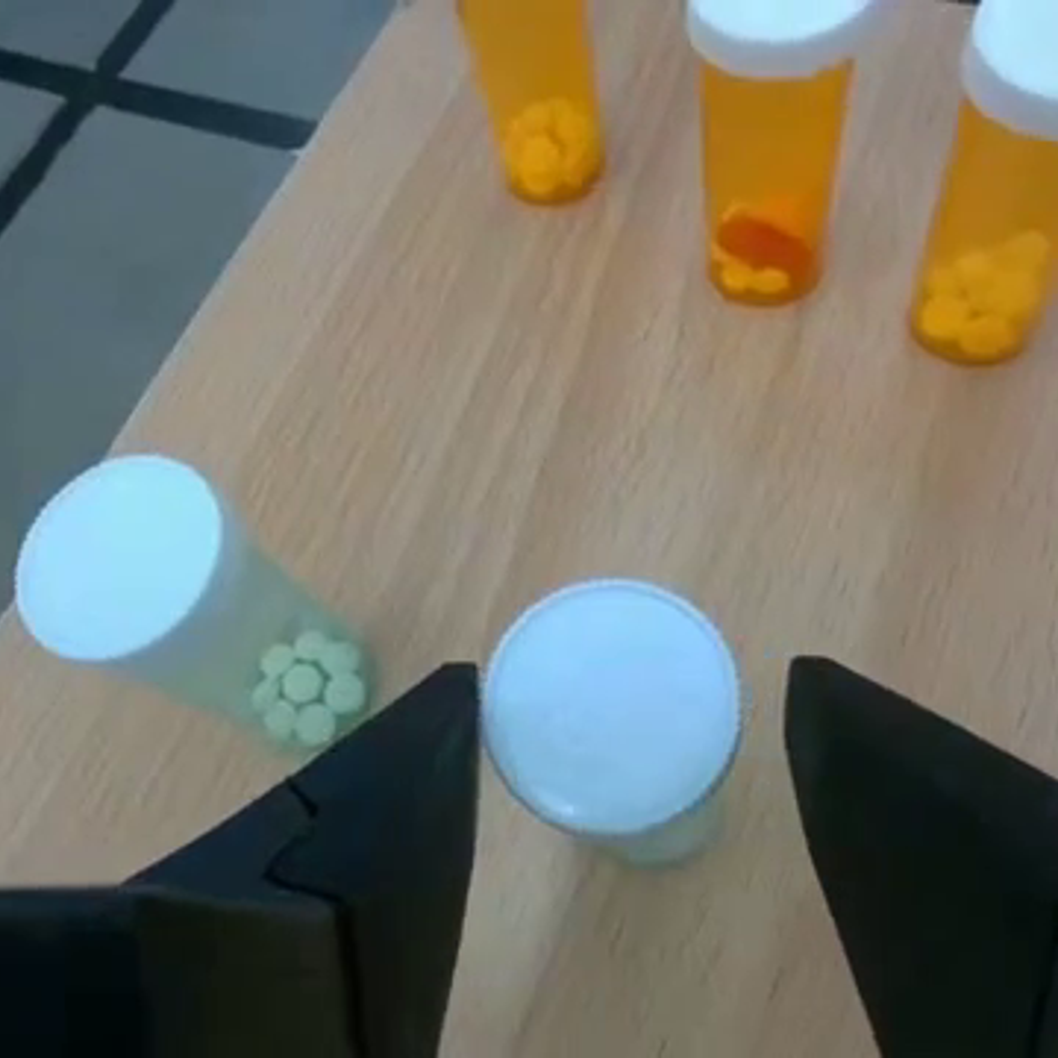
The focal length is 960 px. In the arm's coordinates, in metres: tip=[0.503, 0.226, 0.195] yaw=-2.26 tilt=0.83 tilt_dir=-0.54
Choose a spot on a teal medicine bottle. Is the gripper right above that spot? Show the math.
Teal medicine bottle: pixel (606, 721)
Where the gripper would land: (632, 703)
Error right in the image ≈ -0.001 m
Error up in the image ≈ -0.006 m
Image right, in the arm's axes = (cos(yaw), sin(yaw)) = (cos(-2.26), sin(-2.26)) = (-0.636, -0.772)
Image up, in the arm's axes = (-sin(yaw), cos(yaw)) = (0.772, -0.636)
Move = error right × image right + error up × image up = -0.001 × (-0.636, -0.772) + (-0.006) × (0.772, -0.636) = (-0.004, 0.005) m
New position = tip + move = (0.503, 0.226) + (-0.004, 0.005) = (0.499, 0.231) m
Length of the move = √((-0.004)² + 0.005²) = 0.006 m
Lined up (within 0.02 m)? 0.006 < 0.02, so yes
